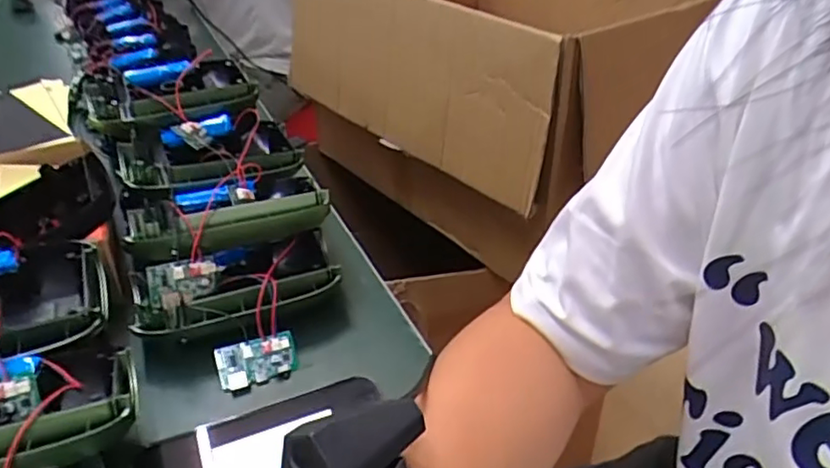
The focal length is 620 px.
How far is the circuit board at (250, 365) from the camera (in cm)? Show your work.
Endpoints: (216, 371), (296, 351)
Actual span ≈ 6.0 cm
Span in pixels = √((296 - 216)² + (371 - 351)²) = 82 px
Depth = focal length · actual span / span in pixels = 620 · 6.0 / 82 = 45.4 cm
